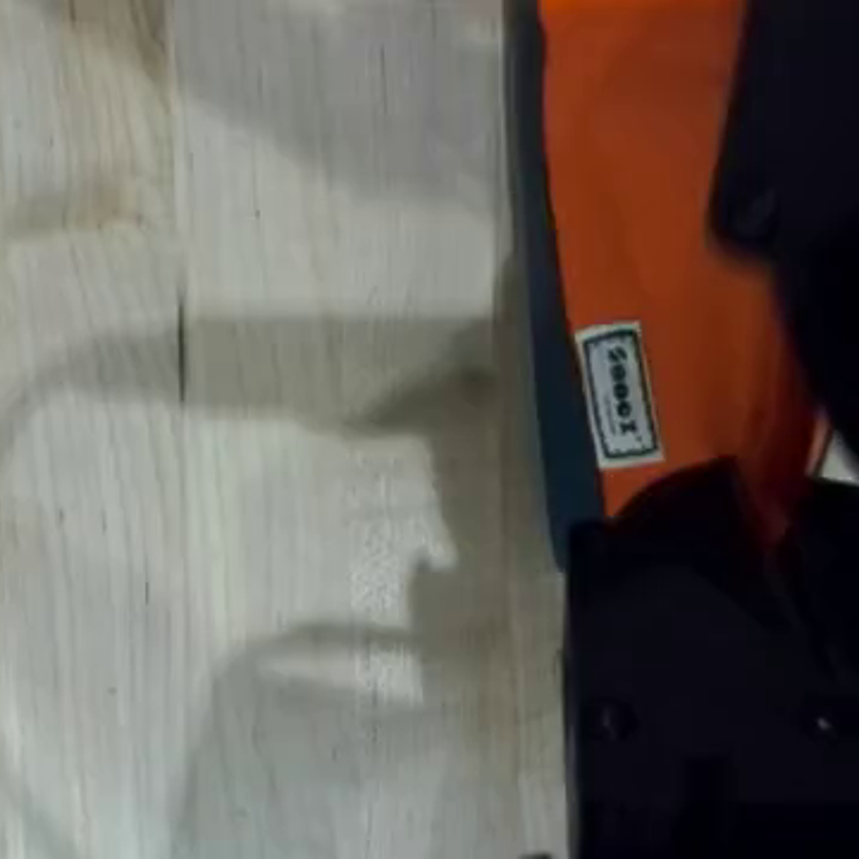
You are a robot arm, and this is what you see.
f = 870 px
Input: How far off is the small white label from whoever took this picture in centimeters? Answer in a sentence.
Output: The small white label has a depth from the camera of 20.6 centimetres.
Input: gripper aperture needed for the small white label in centimeters? Answer in a sentence.
Output: A grasp on the small white label requires a jaw opening of about 1.5 centimetres.
Input: The small white label, length end to end in centimeters? Answer in a sentence.
Output: Measured along its longest side, the small white label is about 3.4 centimetres.
